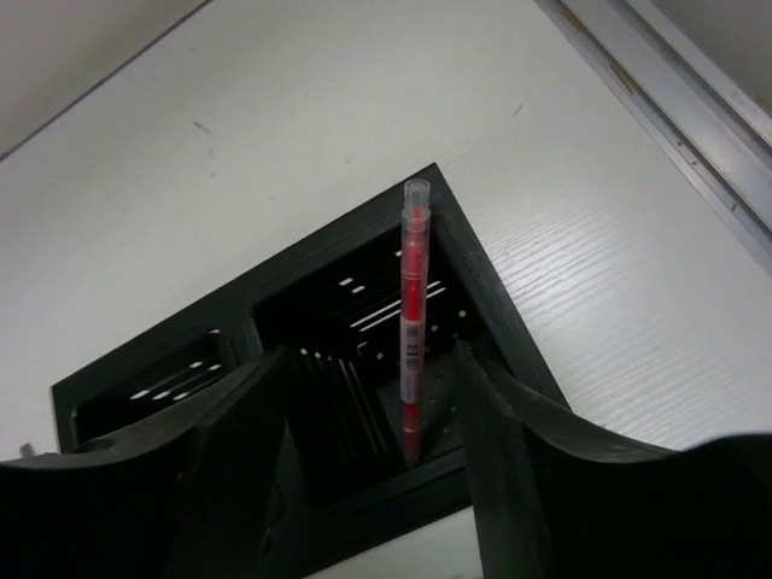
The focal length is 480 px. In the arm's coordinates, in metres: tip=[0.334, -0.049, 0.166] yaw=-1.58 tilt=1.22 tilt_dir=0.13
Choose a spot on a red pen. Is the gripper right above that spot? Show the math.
Red pen: pixel (415, 313)
Going straight down, the gripper lands at: (397, 366)
Error right in the image ≈ 0.012 m
Error up in the image ≈ 0.015 m
Image right, in the arm's axes = (cos(yaw), sin(yaw)) = (cos(-1.58), sin(-1.58)) = (-0.009, -1.000)
Image up, in the arm's axes = (-sin(yaw), cos(yaw)) = (1.000, -0.009)
Move = error right * image right + error up * image up = 0.012 * (-0.009, -1.000) + 0.015 * (1.000, -0.009) = (0.015, -0.012) m
New position = tip + move = (0.334, -0.049) + (0.015, -0.012) = (0.349, -0.061) m
Distance to move = sqrt(0.015^2 + (-0.012)^2) = 0.019 m
Lined up (within 0.02 m)? 0.019 < 0.02, so yes
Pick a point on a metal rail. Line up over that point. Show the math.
Metal rail: pixel (676, 85)
Going straight down, the gripper lands at: (397, 366)
Error right in the image ≈ 0.141 m
Error up in the image ≈ 0.183 m
Image right, in the arm's axes = (cos(yaw), sin(yaw)) = (cos(-1.58), sin(-1.58)) = (-0.009, -1.000)
Image up, in the arm's axes = (-sin(yaw), cos(yaw)) = (1.000, -0.009)
Move = error right * image right + error up * image up = 0.141 * (-0.009, -1.000) + 0.183 * (1.000, -0.009) = (0.182, -0.143) m
New position = tip + move = (0.334, -0.049) + (0.182, -0.143) = (0.516, -0.192) m
Distance to move = sqrt(0.182^2 + (-0.143)^2) = 0.231 m
Lined up before moving (within 0.02 m)? 0.231 >= 0.02, so no
